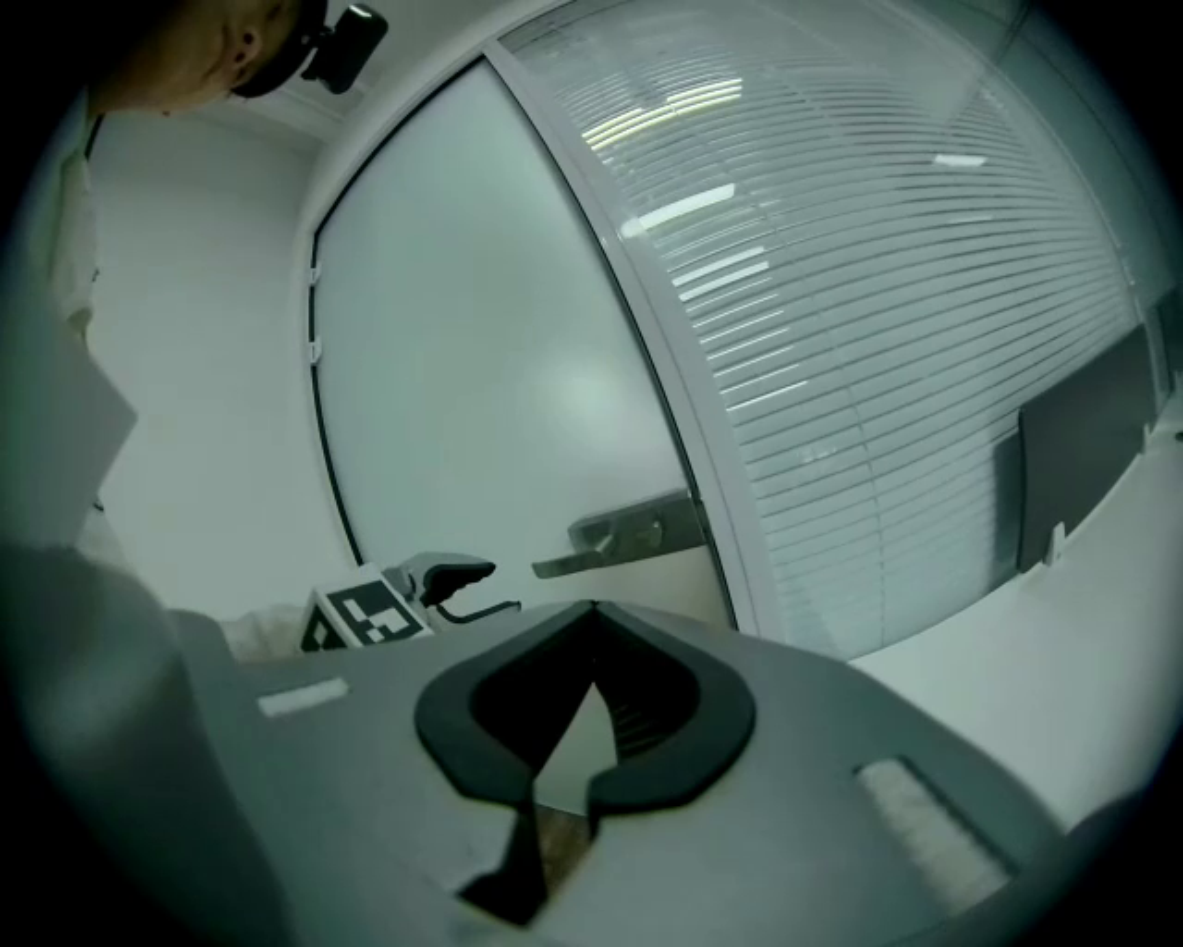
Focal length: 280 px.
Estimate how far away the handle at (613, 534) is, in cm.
35.8
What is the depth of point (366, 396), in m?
0.518
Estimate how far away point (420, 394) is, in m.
0.454
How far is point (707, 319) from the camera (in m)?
0.284
